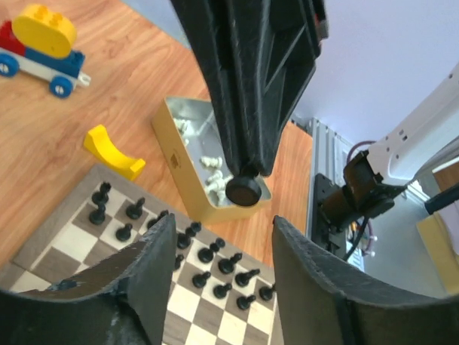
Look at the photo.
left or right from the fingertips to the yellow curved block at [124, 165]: Left.
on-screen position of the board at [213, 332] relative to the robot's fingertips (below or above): Below.
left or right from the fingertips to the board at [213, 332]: Left.
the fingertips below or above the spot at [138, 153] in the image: Below.
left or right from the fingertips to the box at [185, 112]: Left.
